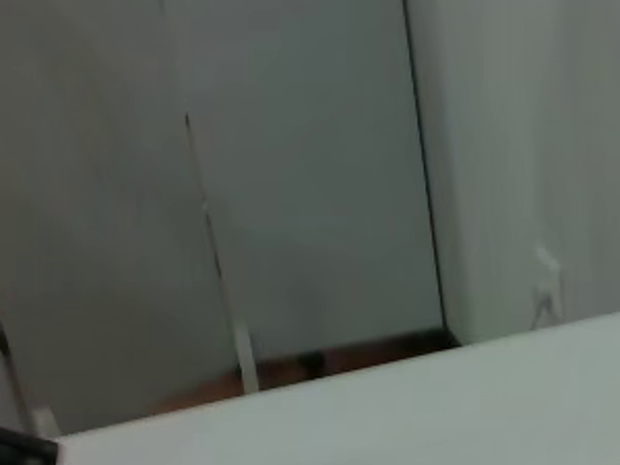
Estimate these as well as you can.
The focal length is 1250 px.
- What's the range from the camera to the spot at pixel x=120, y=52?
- 1.8 m
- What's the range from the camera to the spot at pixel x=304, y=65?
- 1.8 m
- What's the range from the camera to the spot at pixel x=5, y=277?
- 1.8 m
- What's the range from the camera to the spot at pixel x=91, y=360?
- 1.9 m
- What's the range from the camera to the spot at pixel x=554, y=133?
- 1.3 m
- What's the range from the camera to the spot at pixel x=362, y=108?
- 1.8 m
